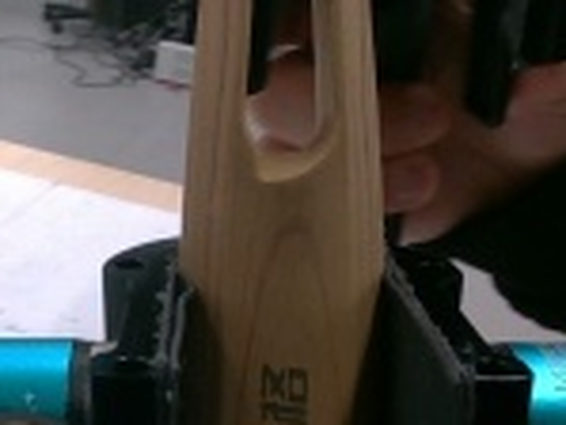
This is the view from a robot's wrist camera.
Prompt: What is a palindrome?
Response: A palindrome is a word or phrase that reads the same forwards and backwards.

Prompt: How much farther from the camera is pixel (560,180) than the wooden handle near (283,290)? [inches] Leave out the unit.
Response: 6.8

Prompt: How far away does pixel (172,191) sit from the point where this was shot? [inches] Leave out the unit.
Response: 24.2

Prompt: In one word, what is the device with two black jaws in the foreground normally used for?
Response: Gripping

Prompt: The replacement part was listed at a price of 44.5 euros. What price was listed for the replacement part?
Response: 44.5 euros

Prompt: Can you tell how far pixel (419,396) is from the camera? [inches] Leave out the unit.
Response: 3.0

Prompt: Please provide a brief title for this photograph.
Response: Slotted wooden object between black jaws

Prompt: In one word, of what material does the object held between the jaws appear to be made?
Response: Wood

